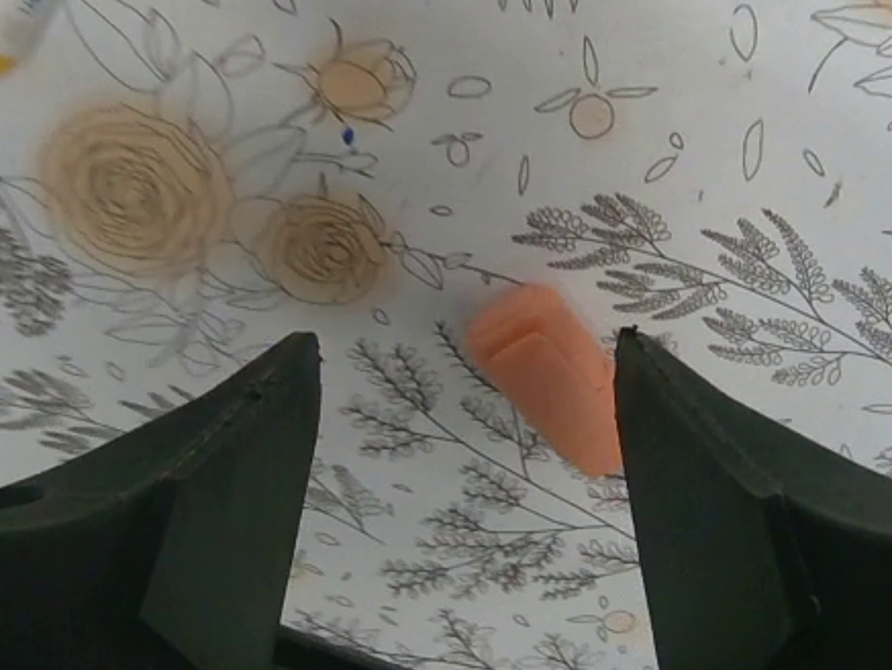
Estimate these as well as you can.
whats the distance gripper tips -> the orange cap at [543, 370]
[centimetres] 3.1cm
